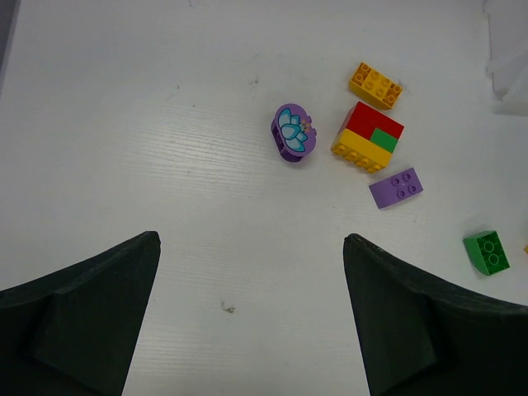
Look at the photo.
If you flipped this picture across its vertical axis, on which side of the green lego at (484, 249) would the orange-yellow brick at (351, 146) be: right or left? right
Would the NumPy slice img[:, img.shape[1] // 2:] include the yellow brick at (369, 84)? yes
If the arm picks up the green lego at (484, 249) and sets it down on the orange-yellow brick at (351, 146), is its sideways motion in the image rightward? no
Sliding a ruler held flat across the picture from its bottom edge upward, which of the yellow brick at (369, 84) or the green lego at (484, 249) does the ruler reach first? the green lego
